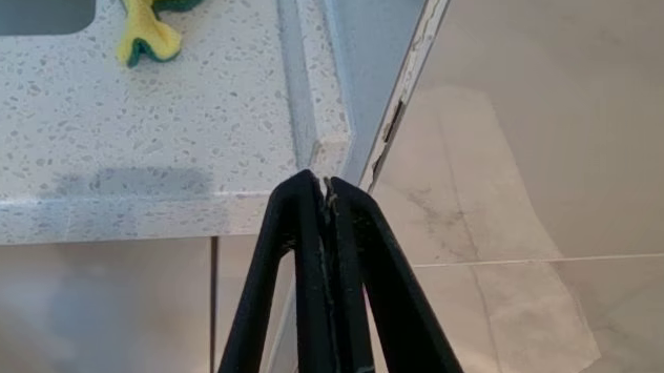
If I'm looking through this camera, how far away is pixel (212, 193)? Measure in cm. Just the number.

30.1

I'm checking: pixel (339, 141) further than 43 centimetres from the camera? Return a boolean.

False

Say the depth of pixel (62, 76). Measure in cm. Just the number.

32.1

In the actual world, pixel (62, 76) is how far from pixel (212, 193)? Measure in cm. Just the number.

9.8

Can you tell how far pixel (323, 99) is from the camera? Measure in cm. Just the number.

28.8

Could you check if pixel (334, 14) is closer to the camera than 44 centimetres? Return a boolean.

True

